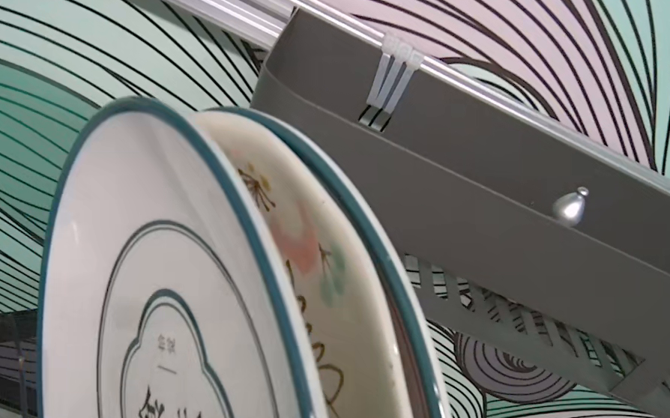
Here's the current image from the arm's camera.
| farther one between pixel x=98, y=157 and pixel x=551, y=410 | pixel x=551, y=410 |
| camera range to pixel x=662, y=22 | 31.4 centimeters |
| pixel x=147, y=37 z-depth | 33.0 centimeters |
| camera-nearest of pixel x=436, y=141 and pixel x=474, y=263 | pixel x=474, y=263 |
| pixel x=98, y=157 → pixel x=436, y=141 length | 21.0 centimeters |
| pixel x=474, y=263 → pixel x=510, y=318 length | 3.6 centimeters |
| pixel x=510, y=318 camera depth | 21.7 centimeters |
